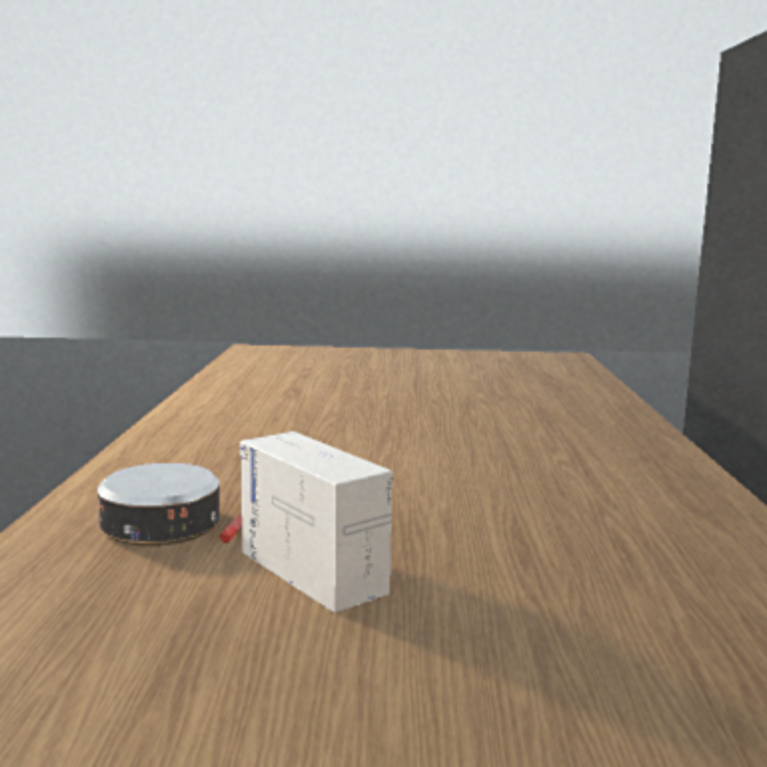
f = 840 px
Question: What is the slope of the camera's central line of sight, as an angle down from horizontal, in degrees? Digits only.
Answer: 12

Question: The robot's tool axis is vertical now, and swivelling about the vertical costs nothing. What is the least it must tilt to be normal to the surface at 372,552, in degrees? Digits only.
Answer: 90

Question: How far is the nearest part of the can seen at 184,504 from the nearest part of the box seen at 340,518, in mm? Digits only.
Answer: 40

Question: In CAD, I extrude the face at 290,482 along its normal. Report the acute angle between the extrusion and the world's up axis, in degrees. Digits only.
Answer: 90

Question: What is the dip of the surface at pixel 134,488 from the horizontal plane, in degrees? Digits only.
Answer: 1

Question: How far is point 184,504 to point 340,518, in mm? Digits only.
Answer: 147

